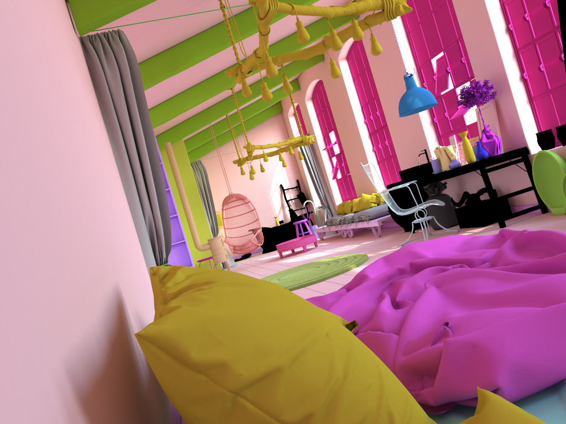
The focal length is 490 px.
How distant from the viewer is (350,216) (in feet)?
32.5

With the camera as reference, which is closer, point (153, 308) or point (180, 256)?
point (153, 308)

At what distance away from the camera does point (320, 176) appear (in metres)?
12.8

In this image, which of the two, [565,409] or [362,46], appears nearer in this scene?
[565,409]

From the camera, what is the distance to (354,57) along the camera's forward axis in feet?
32.0

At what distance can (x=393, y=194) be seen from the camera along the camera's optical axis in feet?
26.4

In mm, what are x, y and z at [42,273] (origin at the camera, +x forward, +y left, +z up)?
(822, 404, -94)

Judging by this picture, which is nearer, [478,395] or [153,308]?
[478,395]

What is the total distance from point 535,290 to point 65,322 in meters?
1.39

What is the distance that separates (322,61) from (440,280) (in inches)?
372

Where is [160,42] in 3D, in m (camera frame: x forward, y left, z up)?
(5.54, 1.38, 1.98)

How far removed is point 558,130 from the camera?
5.31m

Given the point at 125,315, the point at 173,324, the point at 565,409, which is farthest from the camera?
the point at 125,315

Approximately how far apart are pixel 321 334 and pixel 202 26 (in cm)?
546

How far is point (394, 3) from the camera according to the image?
4.35 m

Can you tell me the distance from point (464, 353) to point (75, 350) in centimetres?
93

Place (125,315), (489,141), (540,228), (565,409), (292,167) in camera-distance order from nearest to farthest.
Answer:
(565,409)
(125,315)
(540,228)
(489,141)
(292,167)

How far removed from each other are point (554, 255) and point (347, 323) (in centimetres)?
90

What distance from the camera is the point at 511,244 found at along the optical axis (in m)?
2.20

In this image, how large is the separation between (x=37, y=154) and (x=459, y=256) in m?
2.03

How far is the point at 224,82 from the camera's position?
804 cm

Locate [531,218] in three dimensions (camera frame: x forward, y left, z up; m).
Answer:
(5.64, -2.86, -0.01)

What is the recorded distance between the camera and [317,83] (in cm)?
1195
